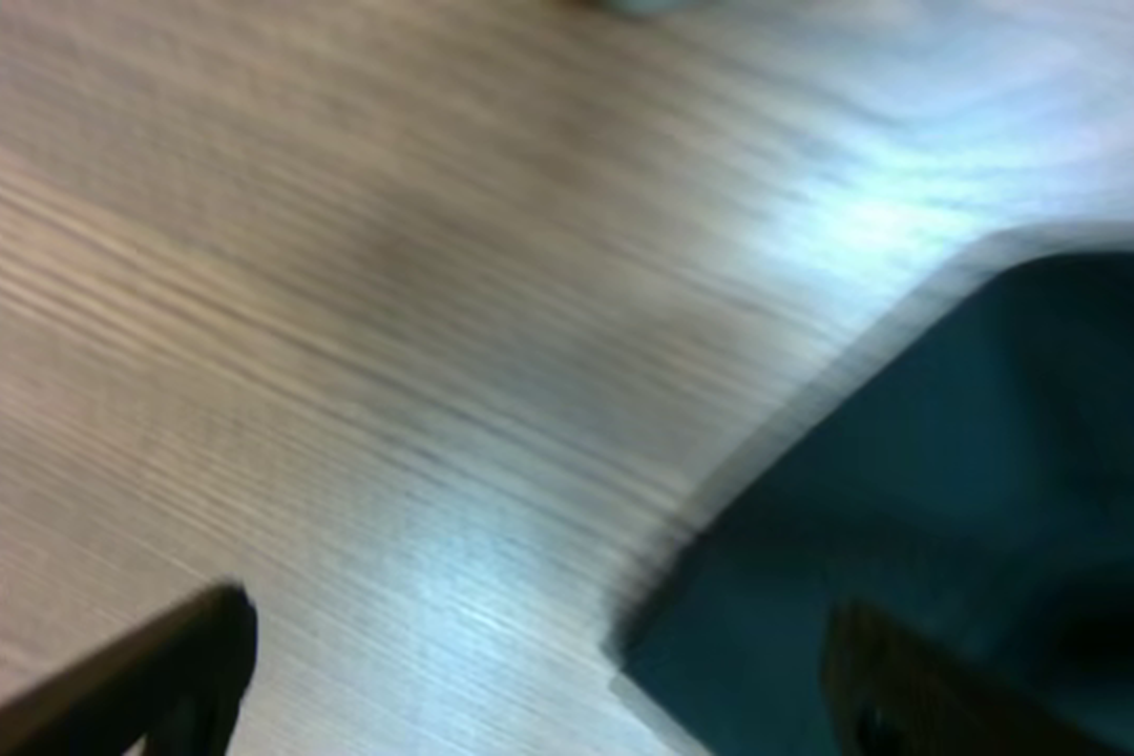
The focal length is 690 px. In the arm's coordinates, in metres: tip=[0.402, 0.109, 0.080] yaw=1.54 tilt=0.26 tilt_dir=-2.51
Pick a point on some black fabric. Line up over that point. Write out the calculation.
Black fabric: pixel (998, 479)
Spot straight below the gripper: (592, 428)
Offset right in the picture: about 0.099 m
Offset up in the picture: about -0.006 m
Picture right, in the arm's axes = (cos(yaw), sin(yaw)) = (cos(1.54), sin(1.54)) = (0.031, 1.000)
Picture up, in the arm's axes = (-sin(yaw), cos(yaw)) = (-1.000, 0.031)
Move = offset right * picture right + offset up * picture up = 0.099 * (0.031, 1.000) + (-0.006) * (-1.000, 0.031) = (0.009, 0.099) m
Target = tip + move = (0.402, 0.109) + (0.009, 0.099) = (0.411, 0.208) m
Distance to move = sqrt(0.009^2 + 0.099^2) = 0.099 m
Lined up already (within 0.02 m)? 0.099 >= 0.02, so no
